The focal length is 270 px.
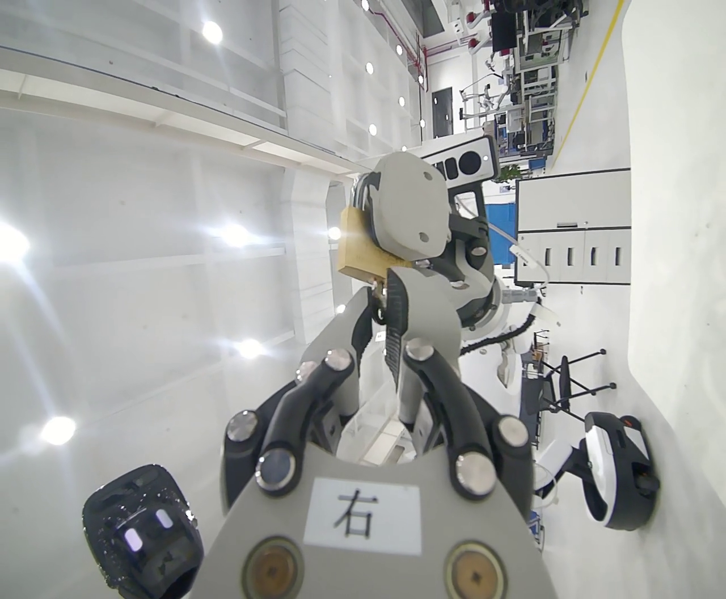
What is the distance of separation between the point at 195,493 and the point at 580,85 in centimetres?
693.9

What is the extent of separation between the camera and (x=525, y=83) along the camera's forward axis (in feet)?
14.659

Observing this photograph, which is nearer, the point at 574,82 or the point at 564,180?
the point at 564,180

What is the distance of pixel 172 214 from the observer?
9.066ft

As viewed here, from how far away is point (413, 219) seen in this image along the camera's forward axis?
0.439 feet

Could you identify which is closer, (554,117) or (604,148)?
(604,148)

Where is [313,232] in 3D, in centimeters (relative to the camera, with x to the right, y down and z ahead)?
(-78.0, -79.6, 414.3)

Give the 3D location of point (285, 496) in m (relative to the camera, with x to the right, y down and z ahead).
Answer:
(-0.016, 0.042, 0.052)

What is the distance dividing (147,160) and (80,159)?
0.546 metres

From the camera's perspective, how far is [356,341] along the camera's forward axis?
0.339ft

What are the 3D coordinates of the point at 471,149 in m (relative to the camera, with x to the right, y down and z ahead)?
(0.082, -0.104, 0.207)

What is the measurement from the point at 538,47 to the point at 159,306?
611.4cm

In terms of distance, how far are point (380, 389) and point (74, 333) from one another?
482.8 cm

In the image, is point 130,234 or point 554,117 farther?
point 554,117

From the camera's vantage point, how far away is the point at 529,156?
17.196 feet

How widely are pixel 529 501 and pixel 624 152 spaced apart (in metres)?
3.324

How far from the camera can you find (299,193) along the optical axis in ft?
12.777

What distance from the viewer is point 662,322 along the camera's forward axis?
348mm

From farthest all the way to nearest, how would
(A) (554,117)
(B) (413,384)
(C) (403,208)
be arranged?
(A) (554,117), (C) (403,208), (B) (413,384)

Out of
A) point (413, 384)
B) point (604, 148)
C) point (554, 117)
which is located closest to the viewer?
point (413, 384)

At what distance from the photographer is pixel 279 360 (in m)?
3.876

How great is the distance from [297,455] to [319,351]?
0.130 feet

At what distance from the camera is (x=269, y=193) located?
144.19 inches
